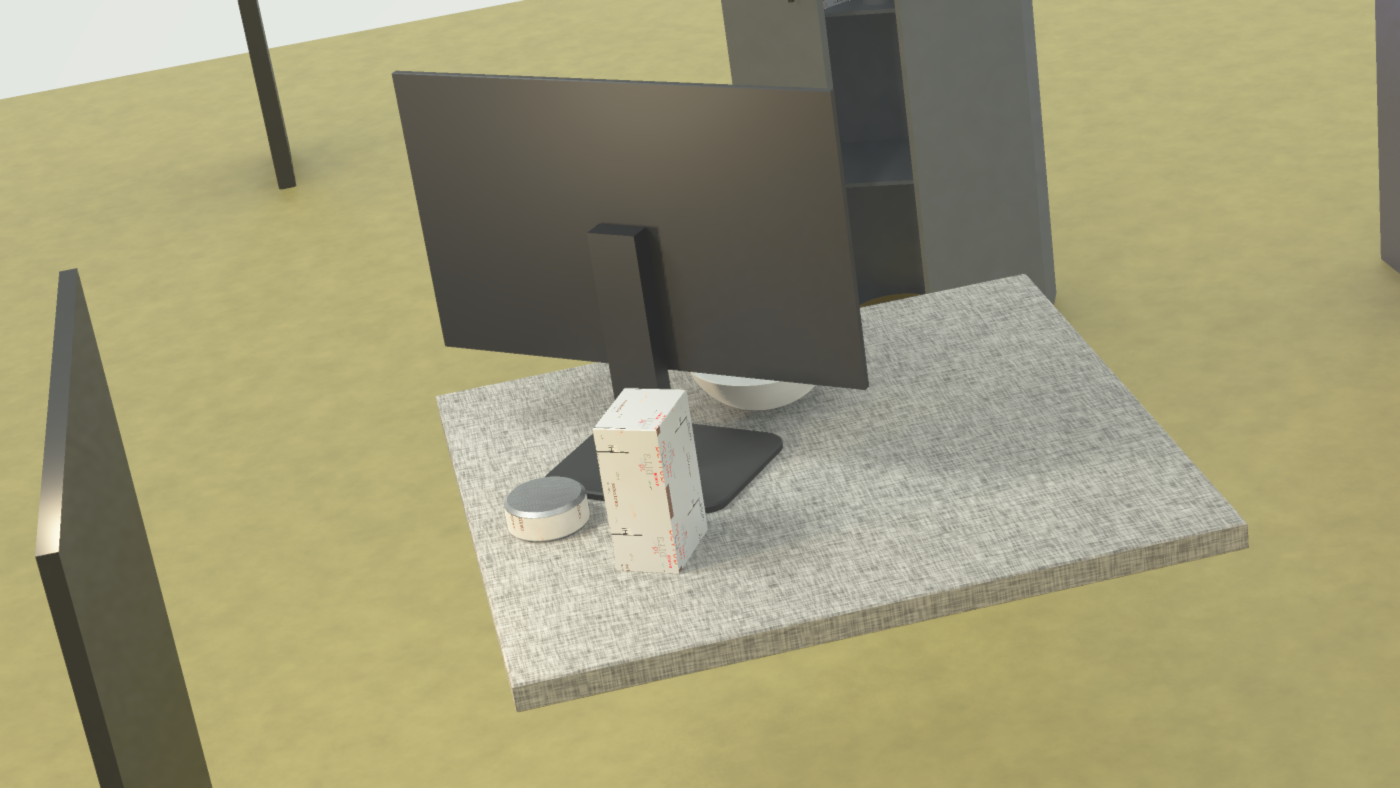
Depth order question: does the can at (546, 509) come after the spot at (198, 774) going away from the camera? (yes/no)
No.
Depth order question: does the spot at (51, 191) come after the monitor at (640, 236) going away from the camera? (yes/no)
Yes.
Depth order question: does the spot at (892, 702) come after the spot at (722, 486) going away from the camera? (yes/no)
Yes.
Report the depth value at the box at (650, 480). Measure in m.
2.44
How far from the camera would you say the spot at (744, 275) is, in m?
2.52
How far does the spot at (126, 621) lie from the point of view of this shot, in m?
2.56
how far away is the spot at (692, 374) from the camera in this shot
Measure in m.
2.77
